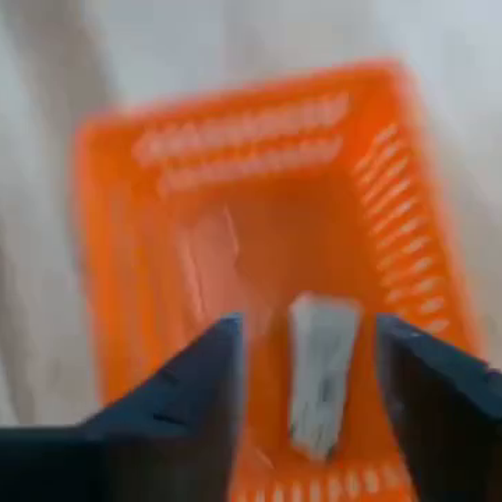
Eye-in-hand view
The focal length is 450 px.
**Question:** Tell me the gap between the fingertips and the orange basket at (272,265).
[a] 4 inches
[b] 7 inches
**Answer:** [a]

